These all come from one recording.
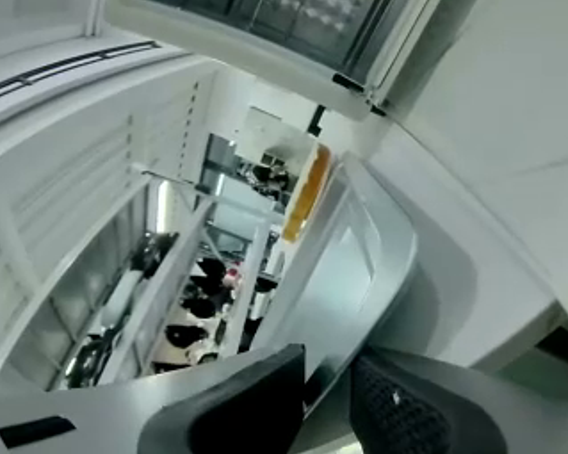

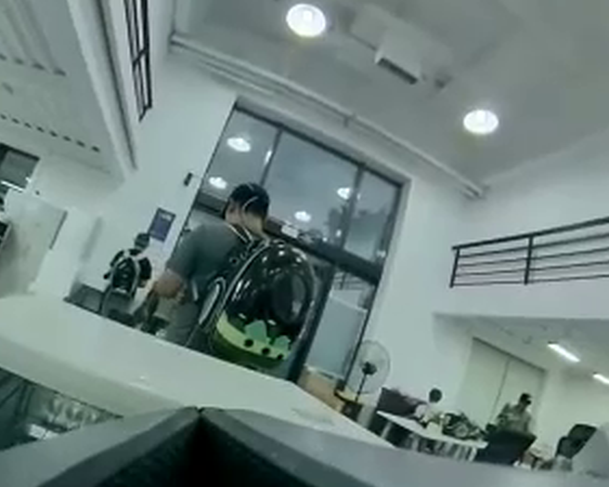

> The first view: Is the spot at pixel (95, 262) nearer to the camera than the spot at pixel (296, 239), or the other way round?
the spot at pixel (296, 239)
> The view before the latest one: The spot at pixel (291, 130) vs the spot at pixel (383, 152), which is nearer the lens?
the spot at pixel (383, 152)
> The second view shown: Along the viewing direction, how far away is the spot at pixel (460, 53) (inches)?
around 167.6 inches
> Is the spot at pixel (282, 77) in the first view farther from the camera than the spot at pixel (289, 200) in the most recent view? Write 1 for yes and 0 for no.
0
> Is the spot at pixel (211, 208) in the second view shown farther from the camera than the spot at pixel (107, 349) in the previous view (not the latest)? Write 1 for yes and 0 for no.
1
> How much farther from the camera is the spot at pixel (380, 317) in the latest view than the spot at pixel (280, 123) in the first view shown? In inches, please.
43.7 inches
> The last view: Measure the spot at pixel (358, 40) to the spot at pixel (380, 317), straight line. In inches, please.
around 157.2 inches
